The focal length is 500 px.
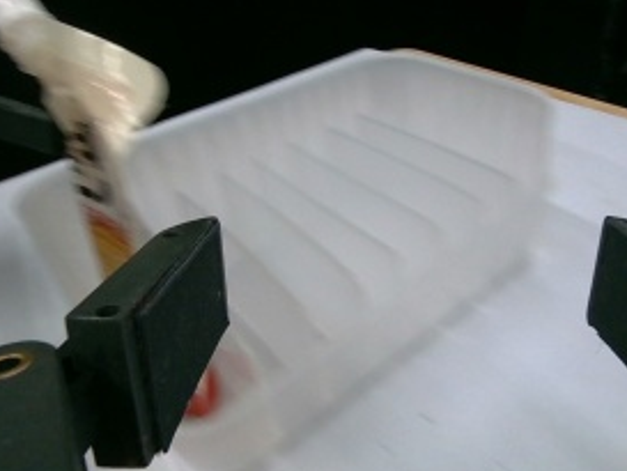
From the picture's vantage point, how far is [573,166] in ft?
1.13

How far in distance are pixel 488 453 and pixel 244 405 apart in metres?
0.10

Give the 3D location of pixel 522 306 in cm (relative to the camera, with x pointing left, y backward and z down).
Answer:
(-10.9, -25.1, 3.7)

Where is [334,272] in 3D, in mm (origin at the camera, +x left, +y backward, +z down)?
(-9, -219, 16)

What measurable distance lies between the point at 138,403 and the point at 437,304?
0.19m

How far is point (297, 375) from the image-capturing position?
0.19 meters

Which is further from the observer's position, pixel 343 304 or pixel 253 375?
pixel 343 304

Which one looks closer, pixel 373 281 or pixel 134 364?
pixel 134 364

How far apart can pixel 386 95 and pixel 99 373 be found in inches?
11.30

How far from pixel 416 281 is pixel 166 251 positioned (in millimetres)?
144

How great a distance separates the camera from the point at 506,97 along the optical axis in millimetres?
255

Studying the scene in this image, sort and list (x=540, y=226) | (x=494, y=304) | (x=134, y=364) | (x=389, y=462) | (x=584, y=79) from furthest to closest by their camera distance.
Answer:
(x=584, y=79) → (x=540, y=226) → (x=494, y=304) → (x=389, y=462) → (x=134, y=364)

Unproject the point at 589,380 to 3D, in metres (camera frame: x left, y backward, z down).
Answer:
(-0.123, -0.212, 0.065)

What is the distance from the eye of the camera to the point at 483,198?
23.4 cm

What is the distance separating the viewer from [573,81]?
1.42 meters

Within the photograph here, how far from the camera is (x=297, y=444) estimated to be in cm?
21.4

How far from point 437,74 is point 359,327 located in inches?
6.83

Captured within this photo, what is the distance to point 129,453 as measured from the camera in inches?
2.69

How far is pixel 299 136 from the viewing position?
30.4cm

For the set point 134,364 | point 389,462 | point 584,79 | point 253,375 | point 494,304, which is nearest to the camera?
point 134,364

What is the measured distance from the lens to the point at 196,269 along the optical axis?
0.08 meters

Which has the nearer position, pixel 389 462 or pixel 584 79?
pixel 389 462

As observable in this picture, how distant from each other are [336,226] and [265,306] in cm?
6.2
